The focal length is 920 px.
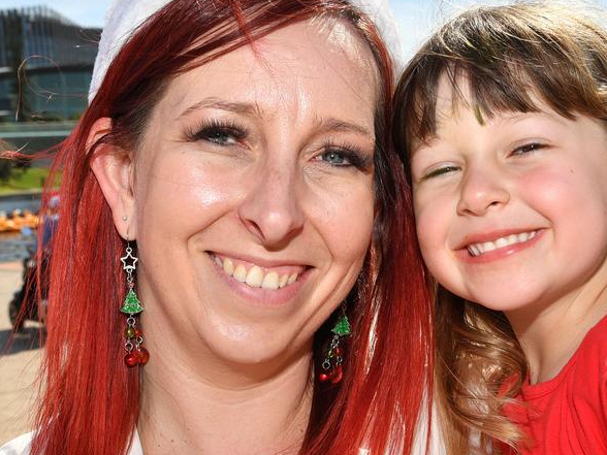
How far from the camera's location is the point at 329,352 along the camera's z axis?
6.98 ft

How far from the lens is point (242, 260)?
1.74 m

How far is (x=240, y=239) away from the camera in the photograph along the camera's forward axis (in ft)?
5.69

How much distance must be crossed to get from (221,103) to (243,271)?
1.04ft

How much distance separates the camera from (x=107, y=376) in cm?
191

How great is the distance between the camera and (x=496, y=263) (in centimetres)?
198

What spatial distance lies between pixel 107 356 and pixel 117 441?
187 mm

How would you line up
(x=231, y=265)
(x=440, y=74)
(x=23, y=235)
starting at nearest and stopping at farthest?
(x=231, y=265) → (x=440, y=74) → (x=23, y=235)

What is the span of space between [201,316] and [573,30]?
1.08 m

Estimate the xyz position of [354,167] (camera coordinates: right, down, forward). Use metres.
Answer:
(0.10, -0.12, 1.84)

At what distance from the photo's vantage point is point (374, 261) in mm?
2162

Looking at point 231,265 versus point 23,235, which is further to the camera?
point 23,235

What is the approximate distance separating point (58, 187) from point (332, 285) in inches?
26.7

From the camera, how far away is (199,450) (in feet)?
6.31

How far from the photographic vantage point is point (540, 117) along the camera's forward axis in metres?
2.00

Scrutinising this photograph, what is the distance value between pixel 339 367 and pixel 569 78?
32.3 inches

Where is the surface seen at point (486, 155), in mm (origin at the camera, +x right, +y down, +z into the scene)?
(402, -158, 2023)

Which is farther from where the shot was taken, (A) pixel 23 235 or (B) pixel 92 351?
(A) pixel 23 235

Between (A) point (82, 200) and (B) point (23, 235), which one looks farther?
(B) point (23, 235)

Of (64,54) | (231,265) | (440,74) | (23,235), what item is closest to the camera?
(231,265)

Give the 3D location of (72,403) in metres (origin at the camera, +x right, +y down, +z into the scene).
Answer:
(-0.47, 0.36, 1.87)

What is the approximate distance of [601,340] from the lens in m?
1.79

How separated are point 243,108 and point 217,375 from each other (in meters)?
0.56
